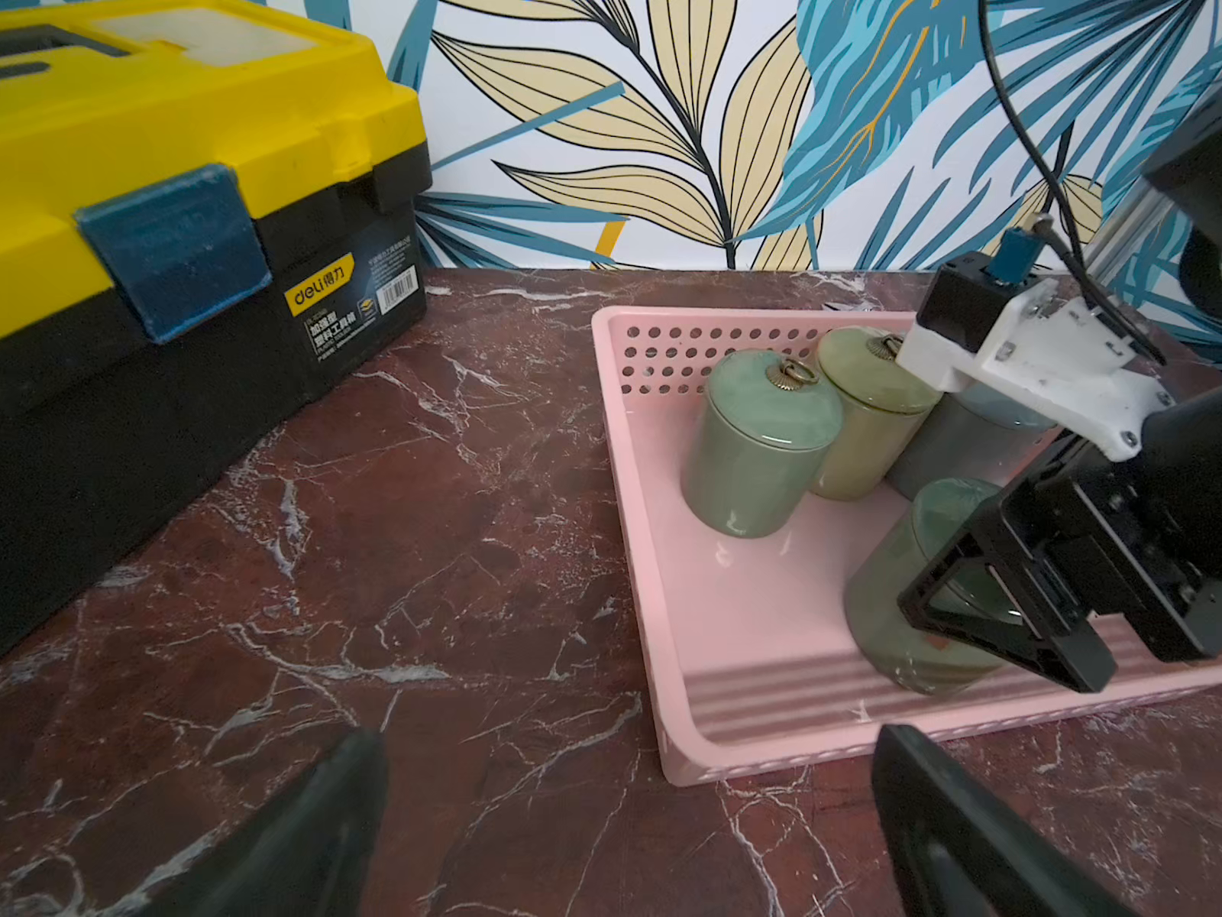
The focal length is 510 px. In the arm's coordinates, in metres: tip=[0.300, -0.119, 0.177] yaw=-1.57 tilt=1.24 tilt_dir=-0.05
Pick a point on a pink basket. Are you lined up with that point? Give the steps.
Pink basket: pixel (769, 695)
Going straight down, the gripper lands at: (564, 879)
Offset right in the picture ≈ 0.102 m
Offset up in the picture ≈ 0.074 m
Picture right, in the arm's axes = (cos(yaw), sin(yaw)) = (cos(-1.57), sin(-1.57)) = (0.001, -1.000)
Picture up, in the arm's axes = (-sin(yaw), cos(yaw)) = (1.000, 0.001)
Move = offset right × picture right + offset up × picture up = 0.102 × (0.001, -1.000) + 0.074 × (1.000, 0.001) = (0.074, -0.102) m
Goal = tip + move = (0.300, -0.119) + (0.074, -0.102) = (0.374, -0.221) m
Length of the move = √(0.074² + (-0.102)²) = 0.126 m
Lined up (within 0.02 m)? 0.126 ≥ 0.02, so no
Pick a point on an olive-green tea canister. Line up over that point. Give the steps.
Olive-green tea canister: pixel (774, 412)
Going straight down, the gripper lands at: (564, 879)
Offset right in the picture ≈ 0.092 m
Offset up in the picture ≈ 0.180 m
Picture right, in the arm's axes = (cos(yaw), sin(yaw)) = (cos(-1.57), sin(-1.57)) = (0.001, -1.000)
Picture up, in the arm's axes = (-sin(yaw), cos(yaw)) = (1.000, 0.001)
Move = offset right × picture right + offset up × picture up = 0.092 × (0.001, -1.000) + 0.180 × (1.000, 0.001) = (0.180, -0.092) m
Goal = tip + move = (0.300, -0.119) + (0.180, -0.092) = (0.480, -0.211) m
Length of the move = √(0.180² + (-0.092)²) = 0.202 m
Already lined up (within 0.02 m)? 0.202 ≥ 0.02, so no
